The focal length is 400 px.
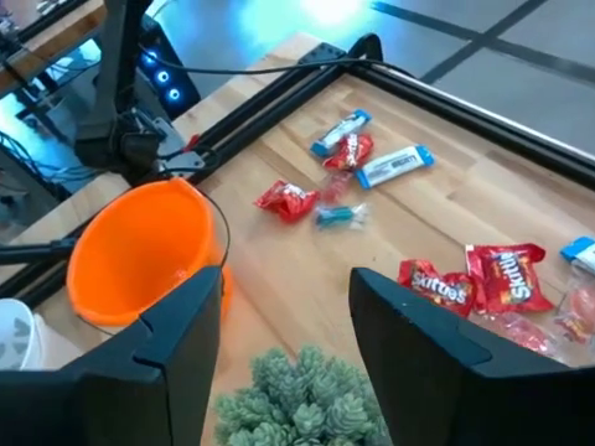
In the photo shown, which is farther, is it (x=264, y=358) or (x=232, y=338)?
(x=232, y=338)

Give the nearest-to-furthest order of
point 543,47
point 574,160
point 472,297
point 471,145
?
1. point 472,297
2. point 574,160
3. point 471,145
4. point 543,47

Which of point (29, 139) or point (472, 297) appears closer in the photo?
point (472, 297)

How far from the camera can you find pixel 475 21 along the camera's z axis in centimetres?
201.7

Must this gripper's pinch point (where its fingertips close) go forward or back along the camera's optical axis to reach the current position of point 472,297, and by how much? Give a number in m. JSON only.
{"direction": "forward", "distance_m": 0.282}

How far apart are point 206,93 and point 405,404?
2.433m

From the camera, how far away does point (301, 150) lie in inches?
23.82

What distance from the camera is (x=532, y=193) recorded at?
1.520 feet

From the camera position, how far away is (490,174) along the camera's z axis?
49.3 cm

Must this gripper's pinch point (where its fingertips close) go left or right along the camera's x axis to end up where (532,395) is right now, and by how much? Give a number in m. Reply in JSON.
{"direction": "right", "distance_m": 0.029}

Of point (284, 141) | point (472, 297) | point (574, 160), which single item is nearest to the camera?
point (472, 297)

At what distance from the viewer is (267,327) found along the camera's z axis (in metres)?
0.456

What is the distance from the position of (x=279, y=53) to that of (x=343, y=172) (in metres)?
0.348

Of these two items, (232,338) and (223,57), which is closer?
(232,338)

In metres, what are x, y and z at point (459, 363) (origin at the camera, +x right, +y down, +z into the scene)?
(0.025, 0.022, 0.065)

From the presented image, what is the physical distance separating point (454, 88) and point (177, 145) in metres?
1.478

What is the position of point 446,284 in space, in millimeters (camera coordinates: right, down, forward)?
(141, 58, 401)

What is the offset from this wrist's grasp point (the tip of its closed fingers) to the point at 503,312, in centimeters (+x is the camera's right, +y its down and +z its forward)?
(18.9, 6.5, 28.1)

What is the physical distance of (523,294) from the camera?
0.387 metres

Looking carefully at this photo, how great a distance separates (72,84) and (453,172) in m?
2.538

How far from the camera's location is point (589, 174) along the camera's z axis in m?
0.444

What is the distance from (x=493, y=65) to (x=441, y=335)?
6.692ft

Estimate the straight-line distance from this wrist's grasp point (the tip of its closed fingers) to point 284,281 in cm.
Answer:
37.8

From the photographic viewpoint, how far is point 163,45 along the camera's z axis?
203.0 cm

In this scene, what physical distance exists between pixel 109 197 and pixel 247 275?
331mm

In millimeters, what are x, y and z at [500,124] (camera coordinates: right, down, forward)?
(243, -119, 511)

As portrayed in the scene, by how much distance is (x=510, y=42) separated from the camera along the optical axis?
1865 mm
